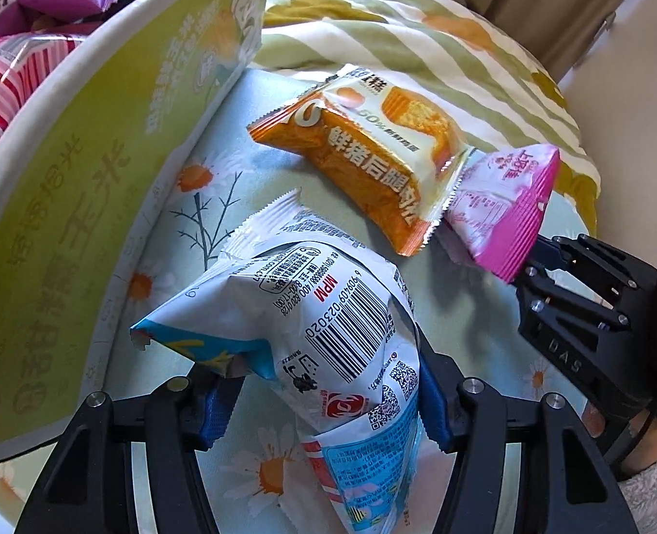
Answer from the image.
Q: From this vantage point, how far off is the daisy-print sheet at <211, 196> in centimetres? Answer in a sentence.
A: It's 16.2cm away.
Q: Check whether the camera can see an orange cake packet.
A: Yes
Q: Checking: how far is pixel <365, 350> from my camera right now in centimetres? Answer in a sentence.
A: I'd say 7.8cm.
